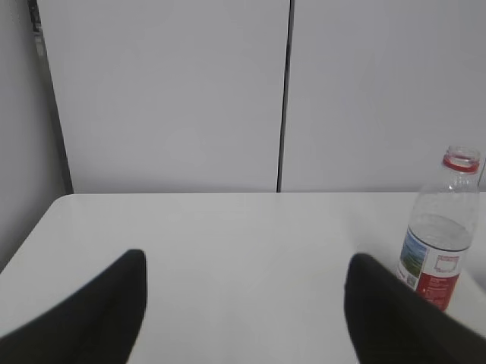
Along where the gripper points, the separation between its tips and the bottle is 232 millimetres.
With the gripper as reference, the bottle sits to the right.
